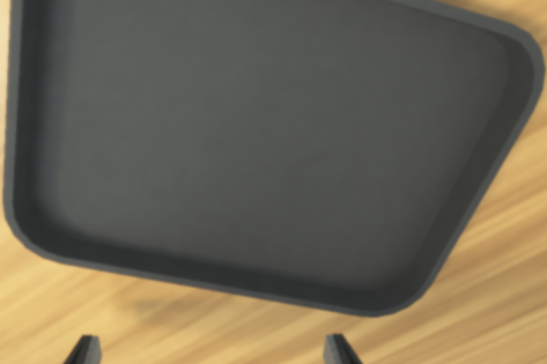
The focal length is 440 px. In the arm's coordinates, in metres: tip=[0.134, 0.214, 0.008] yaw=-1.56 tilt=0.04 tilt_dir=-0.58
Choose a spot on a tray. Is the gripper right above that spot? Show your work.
Tray: pixel (260, 139)
Where the gripper would land: (211, 309)
Gap right in the image ≈ 0.012 m
Gap up in the image ≈ 0.056 m
Image right, in the arm's axes = (cos(yaw), sin(yaw)) = (cos(-1.56), sin(-1.56)) = (0.011, -1.000)
Image up, in the arm's axes = (-sin(yaw), cos(yaw)) = (1.000, 0.011)
Move = gap right · image right + gap up · image up = 0.012 · (0.011, -1.000) + 0.056 · (1.000, 0.011) = (0.056, -0.011) m
Goal = tip + move = (0.134, 0.214) + (0.056, -0.011) = (0.190, 0.203) m
Length of the move = √(0.056² + (-0.011)²) = 0.057 m
Lined up (within 0.02 m)? 0.057 ≥ 0.02, so no
